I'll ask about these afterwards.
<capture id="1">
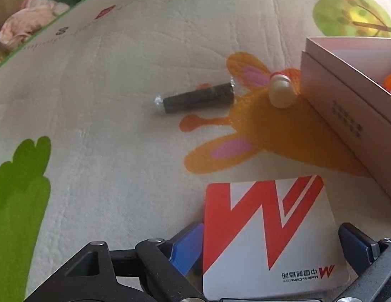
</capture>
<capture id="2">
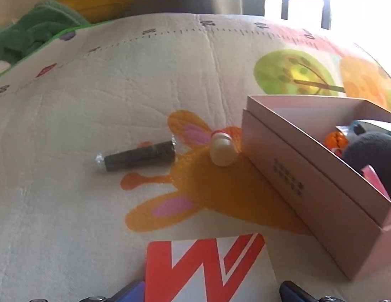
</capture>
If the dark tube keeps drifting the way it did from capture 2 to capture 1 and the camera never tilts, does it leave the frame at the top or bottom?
Top
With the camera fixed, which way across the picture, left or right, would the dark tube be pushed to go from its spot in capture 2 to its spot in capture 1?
Right
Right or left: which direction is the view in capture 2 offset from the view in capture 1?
Right
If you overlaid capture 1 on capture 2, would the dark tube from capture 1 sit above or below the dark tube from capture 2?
Above
